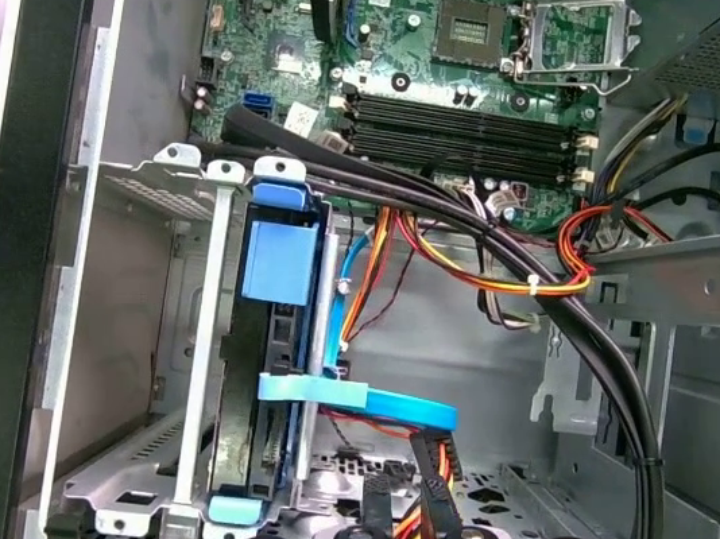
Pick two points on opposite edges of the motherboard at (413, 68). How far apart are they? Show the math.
True size: about 24.4 cm
Opposite edges: (205, 33), (599, 100)
Size in pixels = sqrt((599 - 205)^2 + (100 - 33)^2) = 400 px
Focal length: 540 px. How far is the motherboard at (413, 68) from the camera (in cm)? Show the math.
Depth = focal length * true size / size in pixels = 540 * 24.4 / 400 = 32.9 cm
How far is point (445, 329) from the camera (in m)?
0.341
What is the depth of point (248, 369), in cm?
18.1
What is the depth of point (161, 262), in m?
0.311
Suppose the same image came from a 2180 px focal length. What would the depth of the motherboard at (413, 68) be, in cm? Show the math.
Depth = focal length * true size / size in pixels = 2180 * 24.4 / 400 = 133.0 cm
